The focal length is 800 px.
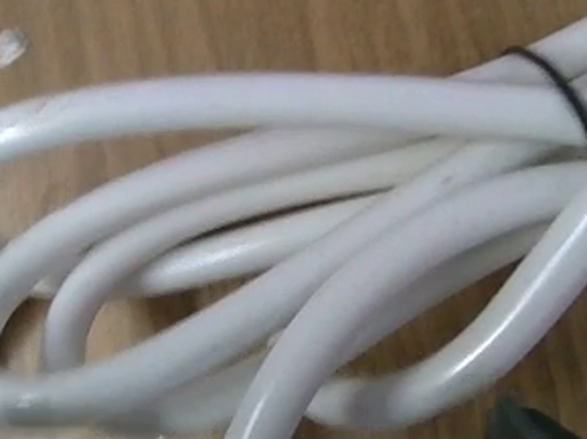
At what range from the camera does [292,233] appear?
0.386 feet

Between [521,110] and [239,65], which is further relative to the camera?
[239,65]

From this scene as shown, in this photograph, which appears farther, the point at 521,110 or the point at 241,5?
the point at 241,5

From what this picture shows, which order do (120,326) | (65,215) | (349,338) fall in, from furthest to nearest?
1. (120,326)
2. (65,215)
3. (349,338)

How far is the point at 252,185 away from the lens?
0.113 metres

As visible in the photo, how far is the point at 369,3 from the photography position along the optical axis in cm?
13.3

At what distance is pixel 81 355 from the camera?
0.117m

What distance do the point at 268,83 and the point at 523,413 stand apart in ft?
0.155

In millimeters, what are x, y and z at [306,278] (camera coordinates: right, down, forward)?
(1, 7, 98)

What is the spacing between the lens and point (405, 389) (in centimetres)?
10.0

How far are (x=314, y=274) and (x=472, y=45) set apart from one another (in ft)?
0.175

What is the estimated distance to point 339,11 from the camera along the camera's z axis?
0.438 feet

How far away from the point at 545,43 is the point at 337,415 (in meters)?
0.056

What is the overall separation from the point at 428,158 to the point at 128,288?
0.050m

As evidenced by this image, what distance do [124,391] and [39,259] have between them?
0.093 feet

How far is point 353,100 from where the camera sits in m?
0.096

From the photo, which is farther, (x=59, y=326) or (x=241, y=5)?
(x=241, y=5)

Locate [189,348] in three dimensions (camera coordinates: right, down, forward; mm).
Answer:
(-13, 15, 95)

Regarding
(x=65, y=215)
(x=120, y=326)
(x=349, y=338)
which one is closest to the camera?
(x=349, y=338)

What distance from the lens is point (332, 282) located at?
0.094 meters

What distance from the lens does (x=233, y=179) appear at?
11.1cm

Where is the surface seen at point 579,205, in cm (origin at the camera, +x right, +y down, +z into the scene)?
(3.2, -0.2, 9.2)
